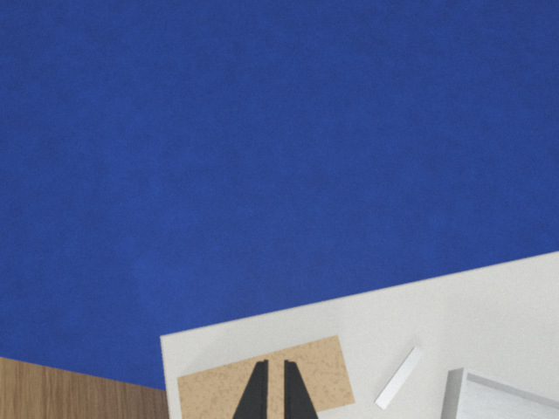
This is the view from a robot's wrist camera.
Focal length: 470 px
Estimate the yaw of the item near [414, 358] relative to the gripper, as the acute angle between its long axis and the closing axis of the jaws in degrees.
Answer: 50
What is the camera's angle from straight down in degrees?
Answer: 23
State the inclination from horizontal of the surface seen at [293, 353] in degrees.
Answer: 20
